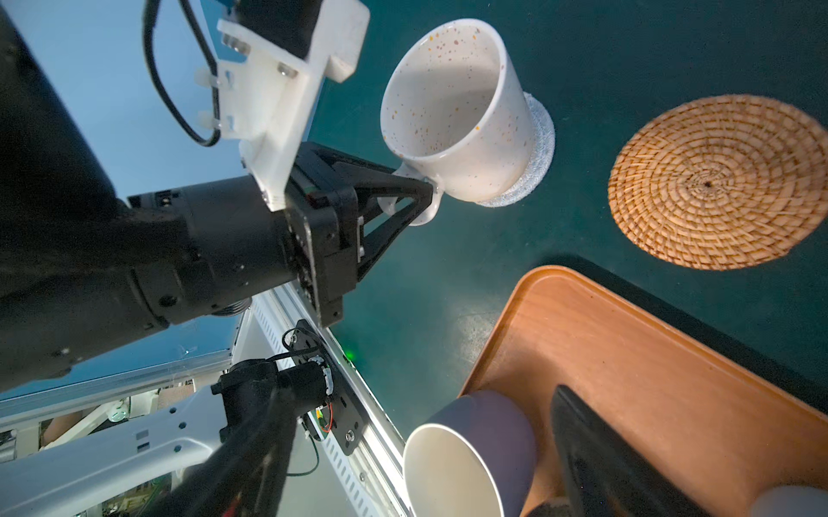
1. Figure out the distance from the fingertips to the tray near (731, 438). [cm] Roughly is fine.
23 centimeters.
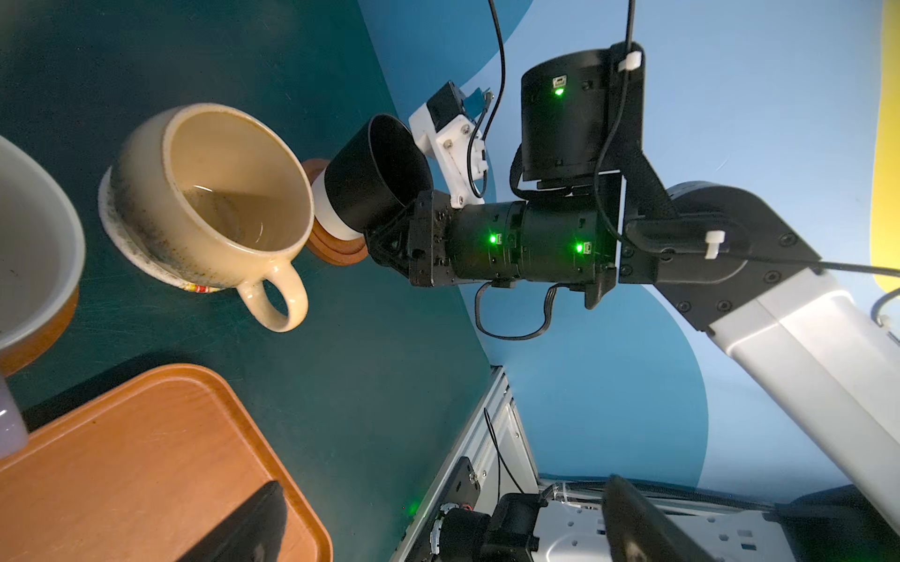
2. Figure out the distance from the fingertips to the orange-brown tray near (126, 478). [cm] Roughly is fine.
22 centimeters.
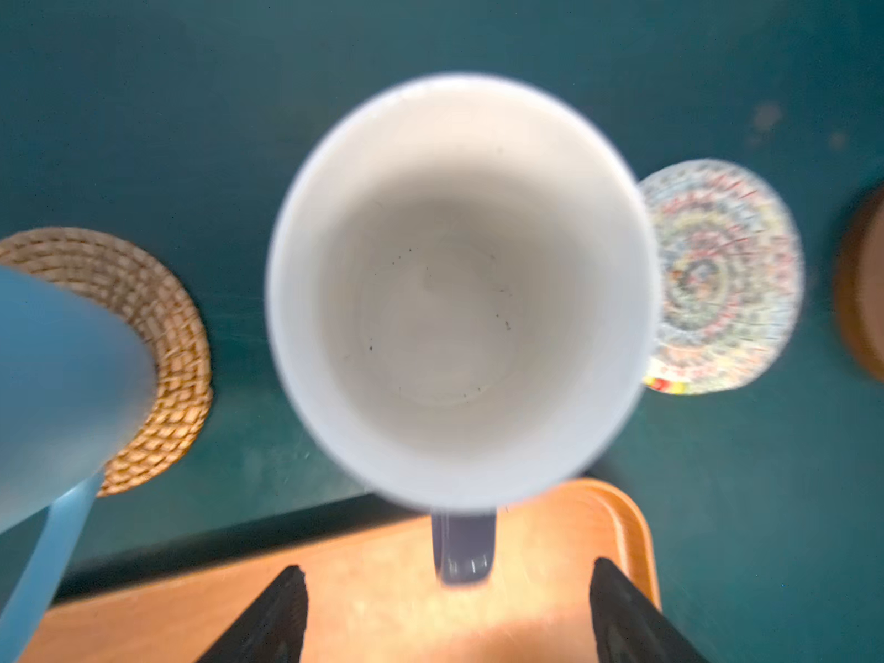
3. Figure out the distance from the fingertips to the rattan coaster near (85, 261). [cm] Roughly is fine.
18 centimeters.
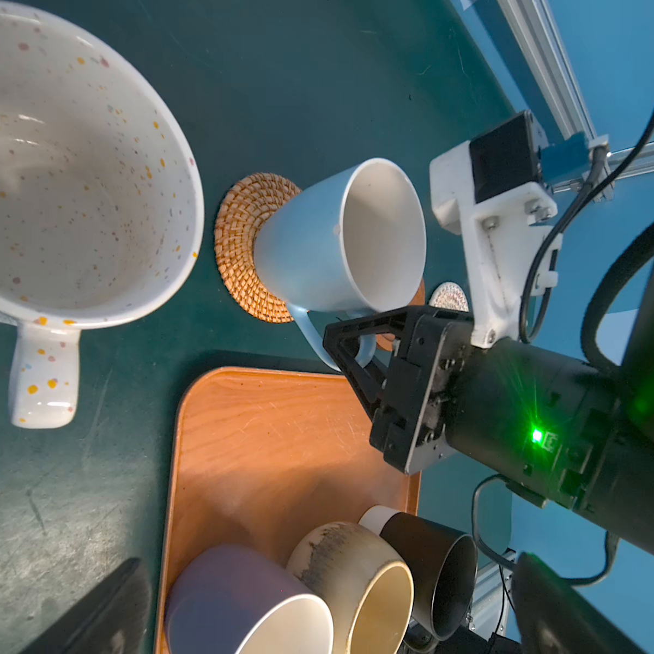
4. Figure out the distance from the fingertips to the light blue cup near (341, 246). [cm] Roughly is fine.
14 centimeters.
